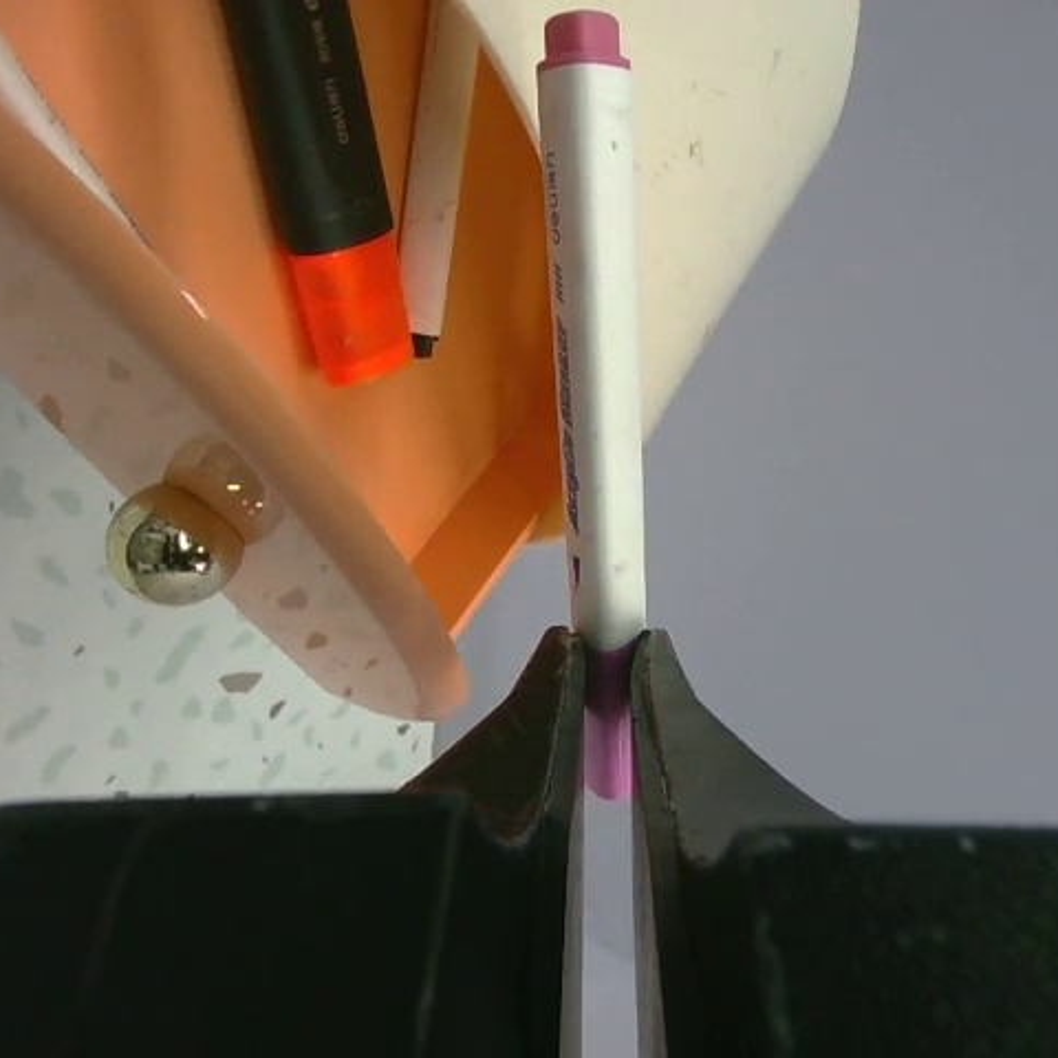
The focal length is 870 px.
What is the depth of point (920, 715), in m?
0.480
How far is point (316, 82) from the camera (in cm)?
17.2
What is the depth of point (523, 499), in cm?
27.1
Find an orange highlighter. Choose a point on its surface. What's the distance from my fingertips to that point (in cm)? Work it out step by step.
Where the fingertips would meet: pixel (606, 647), depth ≈ 14.9 cm
Orange highlighter: pixel (318, 177), depth ≈ 18.0 cm
Ahead = object depth − fingertip depth = 18.0 − 14.9 = 3.1 cm
Right of the fingertips ≈ -6.0 cm
Down from the fingertips ≈ -9.4 cm
Distance = √(ahead² + right² + down²) = √(3.1² + (-6.0)² + (-9.4)²) = 11.6 cm
